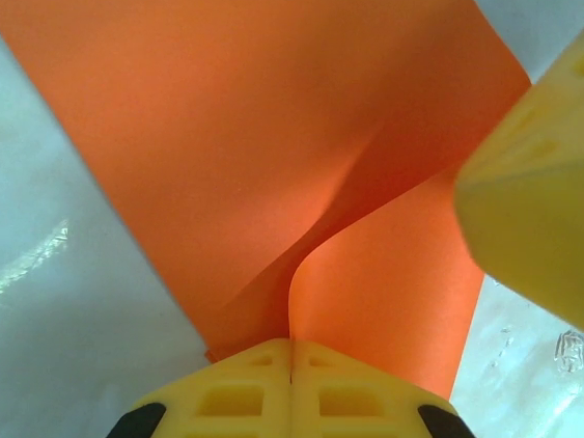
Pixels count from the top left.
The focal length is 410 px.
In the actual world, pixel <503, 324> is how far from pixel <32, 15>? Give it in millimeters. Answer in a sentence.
Measured in 3D, the distance from pixel <503, 324> to pixel <32, 15> is 136 millimetres.
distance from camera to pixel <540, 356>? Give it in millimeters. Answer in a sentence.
The z-distance from the camera to pixel <540, 356> is 126 millimetres.
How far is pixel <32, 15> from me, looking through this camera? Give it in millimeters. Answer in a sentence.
Looking through the camera, pixel <32, 15> is about 70 millimetres away.
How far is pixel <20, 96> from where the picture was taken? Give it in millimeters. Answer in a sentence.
Pixel <20, 96> lies at roughly 71 millimetres from the camera.
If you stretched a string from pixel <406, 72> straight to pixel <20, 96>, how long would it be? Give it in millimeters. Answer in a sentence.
Measured in 3D, the distance from pixel <406, 72> to pixel <20, 96> is 81 millimetres.
